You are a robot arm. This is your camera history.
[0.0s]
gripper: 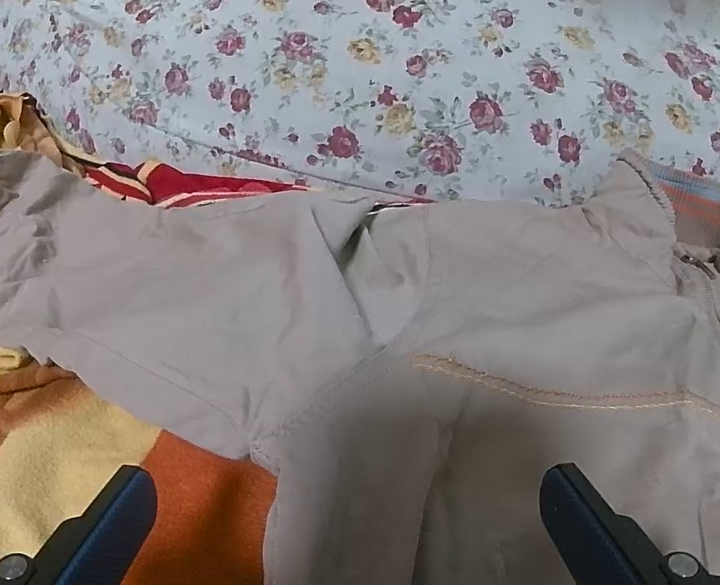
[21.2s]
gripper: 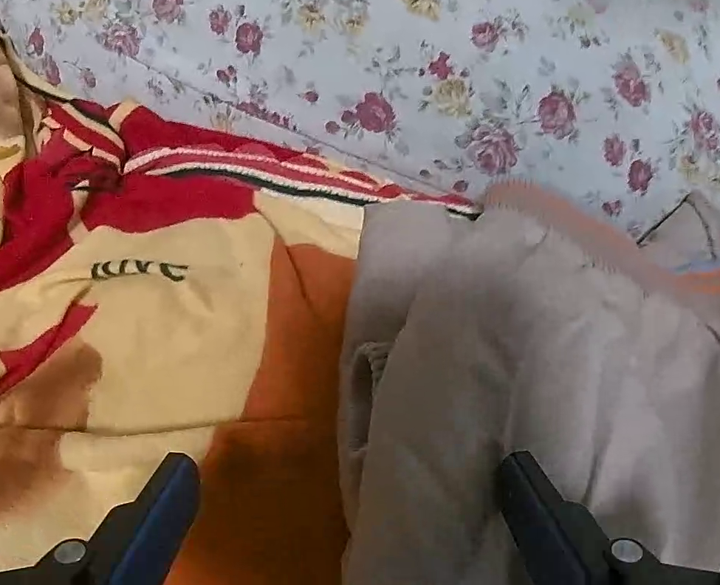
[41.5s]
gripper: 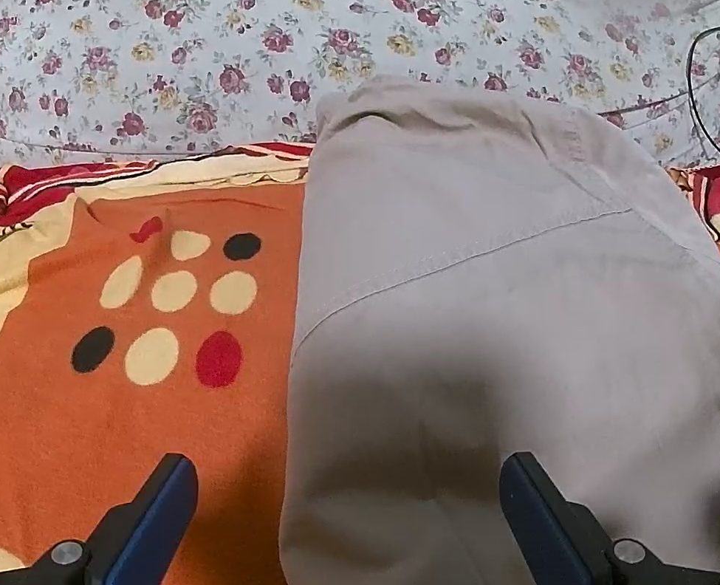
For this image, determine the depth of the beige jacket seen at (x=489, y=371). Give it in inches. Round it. 6 in
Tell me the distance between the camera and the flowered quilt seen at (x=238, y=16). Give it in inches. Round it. 15 in
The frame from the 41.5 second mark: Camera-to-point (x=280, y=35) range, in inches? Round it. 15 in
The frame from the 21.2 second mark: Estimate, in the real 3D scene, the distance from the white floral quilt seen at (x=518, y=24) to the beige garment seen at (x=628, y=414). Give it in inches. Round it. 9 in
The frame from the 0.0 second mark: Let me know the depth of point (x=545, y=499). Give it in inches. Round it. 4 in
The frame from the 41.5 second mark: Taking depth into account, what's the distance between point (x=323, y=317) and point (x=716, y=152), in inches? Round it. 23 in
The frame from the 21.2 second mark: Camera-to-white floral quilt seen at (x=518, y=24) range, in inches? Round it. 9 in
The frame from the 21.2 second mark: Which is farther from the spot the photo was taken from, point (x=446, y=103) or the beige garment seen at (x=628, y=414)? point (x=446, y=103)
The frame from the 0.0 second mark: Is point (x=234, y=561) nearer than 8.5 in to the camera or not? yep
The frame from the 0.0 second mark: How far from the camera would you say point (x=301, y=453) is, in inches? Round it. 5 in
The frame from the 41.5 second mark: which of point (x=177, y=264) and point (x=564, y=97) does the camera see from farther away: point (x=564, y=97)
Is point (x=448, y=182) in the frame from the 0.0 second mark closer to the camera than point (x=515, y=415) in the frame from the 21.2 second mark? nope
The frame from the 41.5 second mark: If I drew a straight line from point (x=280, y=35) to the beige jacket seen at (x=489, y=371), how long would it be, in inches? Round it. 15 in
